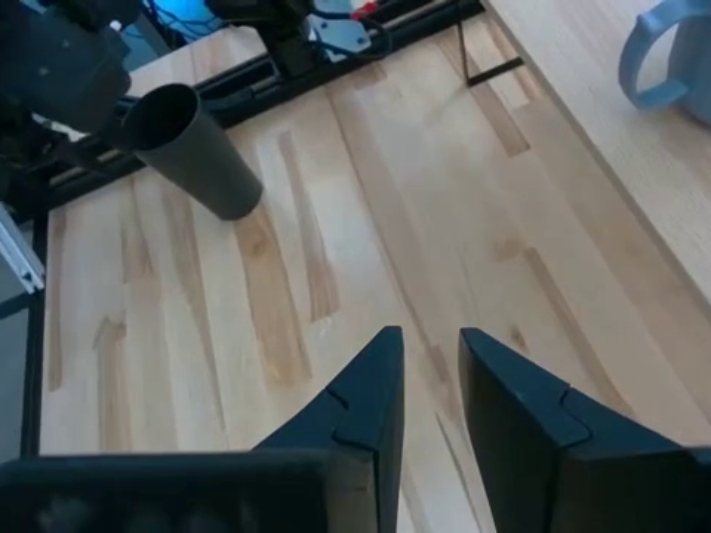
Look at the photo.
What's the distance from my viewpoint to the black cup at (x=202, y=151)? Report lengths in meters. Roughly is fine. Roughly 0.44 m from the viewpoint.
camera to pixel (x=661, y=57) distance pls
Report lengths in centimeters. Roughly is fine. Close to 28 cm.
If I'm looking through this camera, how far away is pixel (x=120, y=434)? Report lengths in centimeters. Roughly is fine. Estimated at 46 cm.
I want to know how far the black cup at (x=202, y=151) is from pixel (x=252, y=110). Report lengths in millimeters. Somewhere around 168 mm.
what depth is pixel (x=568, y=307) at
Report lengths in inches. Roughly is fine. Its depth is about 15 in.
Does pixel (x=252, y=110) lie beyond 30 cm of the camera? yes
